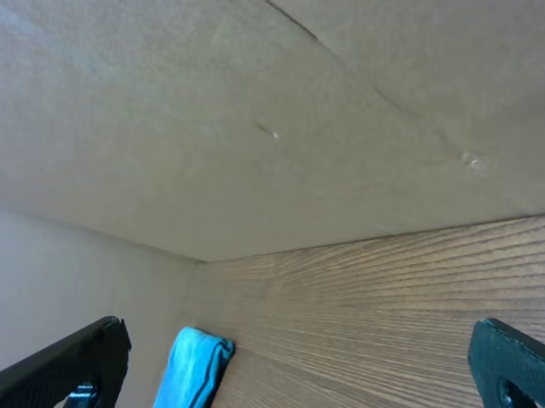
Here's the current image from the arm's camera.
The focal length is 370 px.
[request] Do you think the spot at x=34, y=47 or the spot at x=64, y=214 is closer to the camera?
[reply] spot at x=34, y=47
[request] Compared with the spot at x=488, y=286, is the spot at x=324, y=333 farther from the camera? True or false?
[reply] True.
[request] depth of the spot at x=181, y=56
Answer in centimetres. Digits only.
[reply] 24.0
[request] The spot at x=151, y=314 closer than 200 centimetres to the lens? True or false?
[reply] True.
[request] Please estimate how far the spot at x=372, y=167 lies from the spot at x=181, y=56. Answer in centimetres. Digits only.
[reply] 16.4
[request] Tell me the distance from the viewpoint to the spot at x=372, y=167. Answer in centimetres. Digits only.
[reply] 29.4
